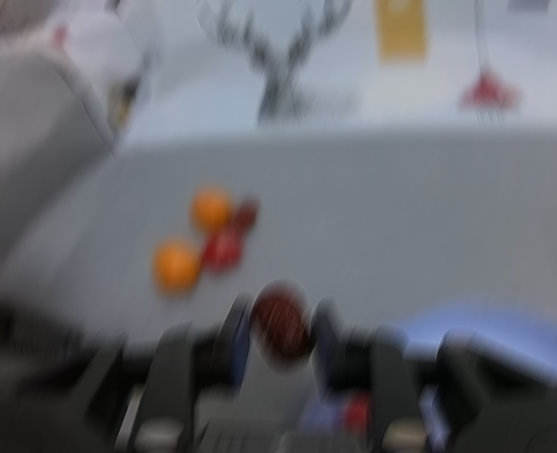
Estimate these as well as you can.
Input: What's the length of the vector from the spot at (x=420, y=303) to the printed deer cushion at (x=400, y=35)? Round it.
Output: 34 centimeters
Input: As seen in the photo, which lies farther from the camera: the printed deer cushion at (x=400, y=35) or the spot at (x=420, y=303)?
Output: the printed deer cushion at (x=400, y=35)
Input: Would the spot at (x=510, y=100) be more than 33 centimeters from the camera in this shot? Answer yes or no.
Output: yes
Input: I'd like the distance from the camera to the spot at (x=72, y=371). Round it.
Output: 8 centimeters
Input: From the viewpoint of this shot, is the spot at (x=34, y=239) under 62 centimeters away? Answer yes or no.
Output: yes
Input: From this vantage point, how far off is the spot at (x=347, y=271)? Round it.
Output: 31 centimeters
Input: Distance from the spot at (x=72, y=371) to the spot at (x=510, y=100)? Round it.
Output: 49 centimeters
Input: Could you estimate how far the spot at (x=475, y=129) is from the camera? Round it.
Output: 40 centimeters
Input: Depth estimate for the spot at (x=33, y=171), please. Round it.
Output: 36 centimeters
